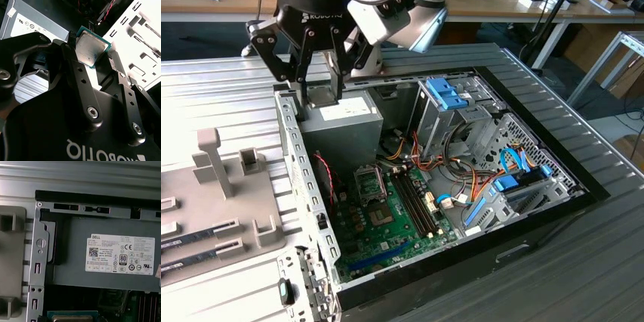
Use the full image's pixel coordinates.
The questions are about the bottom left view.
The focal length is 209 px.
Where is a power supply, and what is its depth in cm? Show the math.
Pixel: (115, 256)
Edge pixels: (108, 287), (113, 218)
Size in pixels = sqrt((113 - 108)^2 + (287 - 218)^2) = 69 px
Actual size: about 7.9 cm
Distance from the camera = focal length * actual size / size in pixels = 209 * 7.9 / 69 = 23.9 cm
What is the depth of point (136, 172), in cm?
39.6
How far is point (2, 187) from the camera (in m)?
0.395
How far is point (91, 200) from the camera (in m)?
0.224
